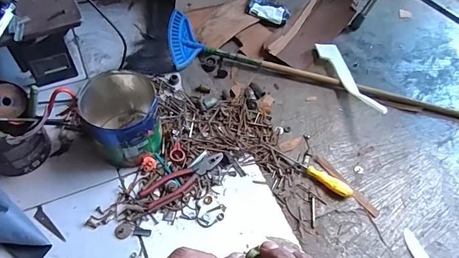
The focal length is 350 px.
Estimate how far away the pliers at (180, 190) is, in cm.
75.6
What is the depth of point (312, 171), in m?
0.80
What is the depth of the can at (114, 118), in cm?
74.2
